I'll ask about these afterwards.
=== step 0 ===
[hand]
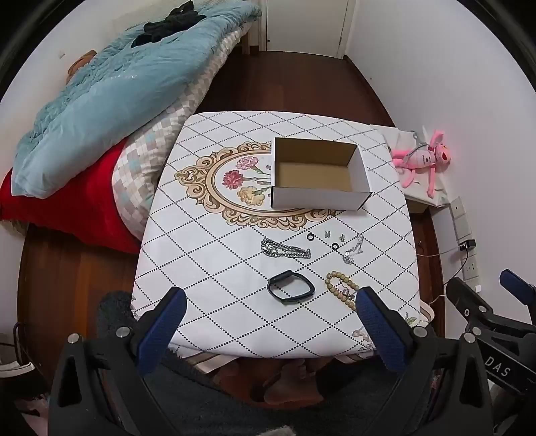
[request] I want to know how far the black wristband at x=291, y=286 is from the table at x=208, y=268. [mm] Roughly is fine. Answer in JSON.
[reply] {"answer_mm": 144}
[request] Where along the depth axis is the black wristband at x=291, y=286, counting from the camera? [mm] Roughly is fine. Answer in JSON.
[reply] {"answer_mm": 331}
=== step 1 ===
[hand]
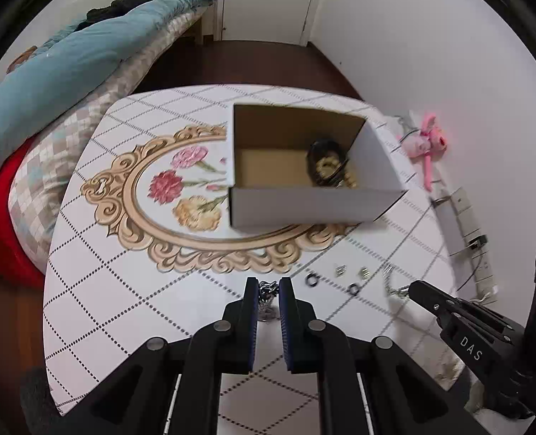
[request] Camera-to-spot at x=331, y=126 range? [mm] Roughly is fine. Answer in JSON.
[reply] {"answer_mm": 254}
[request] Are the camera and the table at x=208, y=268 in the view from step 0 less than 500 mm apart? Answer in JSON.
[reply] {"answer": true}
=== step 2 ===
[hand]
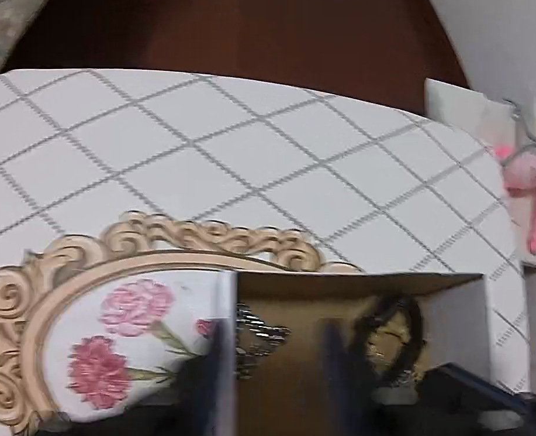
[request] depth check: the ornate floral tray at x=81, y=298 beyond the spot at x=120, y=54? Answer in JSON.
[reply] {"answer": false}
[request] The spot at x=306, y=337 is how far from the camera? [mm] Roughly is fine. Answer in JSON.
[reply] {"answer_mm": 237}
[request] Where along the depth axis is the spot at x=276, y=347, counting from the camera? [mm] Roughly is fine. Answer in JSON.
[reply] {"answer_mm": 229}
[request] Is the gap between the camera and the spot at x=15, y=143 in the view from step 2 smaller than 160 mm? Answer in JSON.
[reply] {"answer": false}
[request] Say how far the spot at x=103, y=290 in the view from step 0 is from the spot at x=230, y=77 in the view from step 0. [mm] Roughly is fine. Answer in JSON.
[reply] {"answer_mm": 1720}
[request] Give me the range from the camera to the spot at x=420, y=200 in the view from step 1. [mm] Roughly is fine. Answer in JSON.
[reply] {"answer_mm": 286}
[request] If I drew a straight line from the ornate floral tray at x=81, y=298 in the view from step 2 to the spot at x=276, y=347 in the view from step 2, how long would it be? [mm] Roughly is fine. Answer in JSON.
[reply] {"answer_mm": 135}
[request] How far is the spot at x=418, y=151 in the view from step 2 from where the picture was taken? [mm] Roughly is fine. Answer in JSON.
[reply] {"answer_mm": 322}
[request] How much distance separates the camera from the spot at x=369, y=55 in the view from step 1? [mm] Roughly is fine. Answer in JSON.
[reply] {"answer_mm": 941}
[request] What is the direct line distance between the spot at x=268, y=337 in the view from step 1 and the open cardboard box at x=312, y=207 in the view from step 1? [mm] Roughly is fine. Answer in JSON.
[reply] {"answer_mm": 128}
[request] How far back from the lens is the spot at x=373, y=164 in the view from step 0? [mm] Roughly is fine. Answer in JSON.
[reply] {"answer_mm": 440}
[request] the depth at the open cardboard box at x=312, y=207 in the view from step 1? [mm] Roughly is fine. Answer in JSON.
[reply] {"answer_mm": 203}
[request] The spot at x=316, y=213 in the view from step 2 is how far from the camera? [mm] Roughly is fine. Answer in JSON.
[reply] {"answer_mm": 273}
